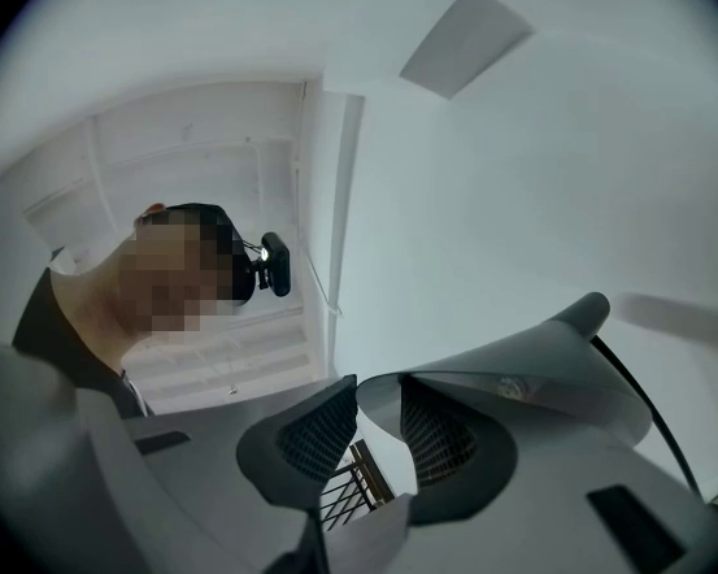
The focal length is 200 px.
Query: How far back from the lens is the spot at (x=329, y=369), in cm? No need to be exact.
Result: Approximately 206 centimetres
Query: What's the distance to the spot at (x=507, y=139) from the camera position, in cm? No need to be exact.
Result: Approximately 22 centimetres
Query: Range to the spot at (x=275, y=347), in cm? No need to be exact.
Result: Approximately 347 centimetres
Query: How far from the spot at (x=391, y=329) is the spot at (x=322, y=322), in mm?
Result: Approximately 1094 millimetres
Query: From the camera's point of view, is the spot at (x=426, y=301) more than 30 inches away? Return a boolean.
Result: False
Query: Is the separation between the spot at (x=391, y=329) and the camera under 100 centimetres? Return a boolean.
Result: True
